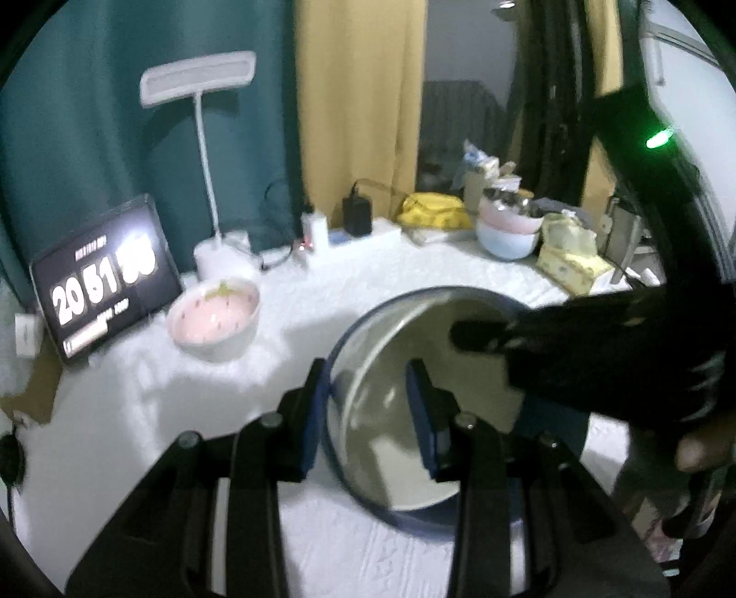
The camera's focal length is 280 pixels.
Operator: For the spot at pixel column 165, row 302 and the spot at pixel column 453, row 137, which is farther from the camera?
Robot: spot at pixel column 453, row 137
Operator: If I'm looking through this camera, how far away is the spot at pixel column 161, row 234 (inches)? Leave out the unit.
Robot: 13.3
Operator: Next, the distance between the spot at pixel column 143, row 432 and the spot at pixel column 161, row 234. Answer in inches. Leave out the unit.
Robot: 11.2
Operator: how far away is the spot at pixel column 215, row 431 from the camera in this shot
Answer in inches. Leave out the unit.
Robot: 8.7
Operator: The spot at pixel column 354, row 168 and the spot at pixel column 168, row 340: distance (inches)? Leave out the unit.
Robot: 15.7
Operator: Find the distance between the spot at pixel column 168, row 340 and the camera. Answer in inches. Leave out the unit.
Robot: 12.2
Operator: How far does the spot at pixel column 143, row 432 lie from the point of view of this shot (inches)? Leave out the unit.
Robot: 7.9
